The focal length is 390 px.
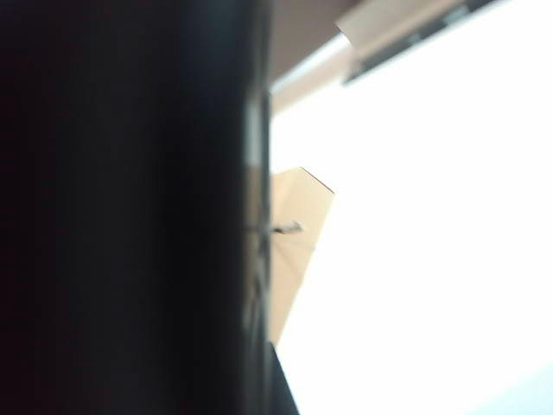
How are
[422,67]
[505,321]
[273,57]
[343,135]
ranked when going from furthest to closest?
[273,57], [343,135], [422,67], [505,321]

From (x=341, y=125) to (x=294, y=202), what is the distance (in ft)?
0.596

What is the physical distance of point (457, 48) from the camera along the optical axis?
0.441 m

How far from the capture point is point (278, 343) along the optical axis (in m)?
0.404

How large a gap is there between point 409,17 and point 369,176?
0.936 feet

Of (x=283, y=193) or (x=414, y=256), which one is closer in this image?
(x=414, y=256)

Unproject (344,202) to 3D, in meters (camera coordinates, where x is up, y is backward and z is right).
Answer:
(0.004, -0.453, 0.073)

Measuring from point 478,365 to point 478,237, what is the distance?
0.093m

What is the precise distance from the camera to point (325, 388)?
327 millimetres

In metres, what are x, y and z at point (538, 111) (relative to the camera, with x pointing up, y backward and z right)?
(0.075, -0.311, 0.203)

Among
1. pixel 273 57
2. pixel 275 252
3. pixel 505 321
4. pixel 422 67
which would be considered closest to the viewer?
pixel 505 321

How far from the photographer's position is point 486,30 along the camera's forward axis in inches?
16.42

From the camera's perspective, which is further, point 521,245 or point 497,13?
point 497,13

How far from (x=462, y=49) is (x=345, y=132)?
0.171 m

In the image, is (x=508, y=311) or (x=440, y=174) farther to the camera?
(x=440, y=174)

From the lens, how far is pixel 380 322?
12.64 inches

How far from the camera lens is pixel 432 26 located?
1.670 ft

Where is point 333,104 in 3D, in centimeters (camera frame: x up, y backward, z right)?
(16.2, -62.5, 8.2)

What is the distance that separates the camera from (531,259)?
0.255 metres

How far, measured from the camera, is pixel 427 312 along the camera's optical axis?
11.53 inches

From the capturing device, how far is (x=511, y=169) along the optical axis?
303mm

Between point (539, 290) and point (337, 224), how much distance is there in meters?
0.221

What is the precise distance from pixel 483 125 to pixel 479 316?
0.175m
